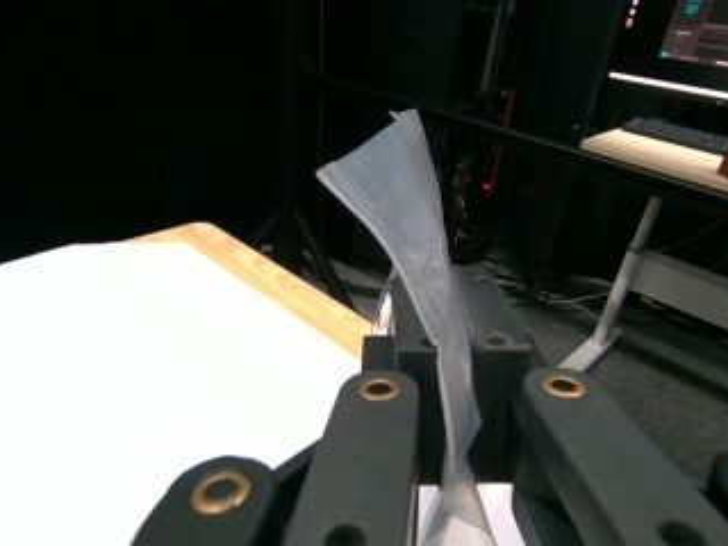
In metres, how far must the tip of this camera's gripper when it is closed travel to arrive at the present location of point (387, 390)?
0.041

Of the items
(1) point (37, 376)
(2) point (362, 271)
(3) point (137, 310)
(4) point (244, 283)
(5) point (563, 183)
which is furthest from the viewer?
(2) point (362, 271)

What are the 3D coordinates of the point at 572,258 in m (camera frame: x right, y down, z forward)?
(0.859, -0.061, 1.982)

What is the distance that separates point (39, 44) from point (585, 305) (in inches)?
71.73

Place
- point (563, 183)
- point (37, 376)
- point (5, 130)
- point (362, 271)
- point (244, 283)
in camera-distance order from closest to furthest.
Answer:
point (37, 376) → point (244, 283) → point (5, 130) → point (563, 183) → point (362, 271)

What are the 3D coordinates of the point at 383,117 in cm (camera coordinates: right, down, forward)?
(6.0, -46.3, 146.8)

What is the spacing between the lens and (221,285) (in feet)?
1.878

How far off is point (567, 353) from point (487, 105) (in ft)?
3.285

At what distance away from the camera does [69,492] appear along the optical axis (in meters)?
0.341

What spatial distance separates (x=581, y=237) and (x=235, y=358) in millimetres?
1786

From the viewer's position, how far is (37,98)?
1.125 m

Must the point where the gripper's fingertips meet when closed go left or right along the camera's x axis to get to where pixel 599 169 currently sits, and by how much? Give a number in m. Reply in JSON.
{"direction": "right", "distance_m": 0.444}

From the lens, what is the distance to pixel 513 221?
1988mm

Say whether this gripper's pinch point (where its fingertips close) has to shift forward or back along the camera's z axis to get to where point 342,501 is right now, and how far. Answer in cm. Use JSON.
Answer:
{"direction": "back", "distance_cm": 5.9}

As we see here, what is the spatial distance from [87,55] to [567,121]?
1308mm

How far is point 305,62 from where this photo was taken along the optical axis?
145.1cm

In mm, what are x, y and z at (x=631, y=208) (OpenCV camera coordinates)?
(1012, -246, 1801)

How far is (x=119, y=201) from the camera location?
1.346m

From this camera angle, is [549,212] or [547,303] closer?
[549,212]

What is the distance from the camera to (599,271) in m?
1.960

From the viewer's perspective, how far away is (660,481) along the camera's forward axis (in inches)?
2.08

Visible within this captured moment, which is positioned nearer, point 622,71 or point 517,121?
point 622,71

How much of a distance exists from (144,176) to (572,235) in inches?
60.67

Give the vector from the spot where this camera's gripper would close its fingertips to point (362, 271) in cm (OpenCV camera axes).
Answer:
(-1.7, -1.1, 171.8)

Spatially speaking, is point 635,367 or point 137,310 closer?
point 137,310

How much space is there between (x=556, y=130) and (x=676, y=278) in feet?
1.972

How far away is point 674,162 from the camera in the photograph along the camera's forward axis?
98.8 centimetres
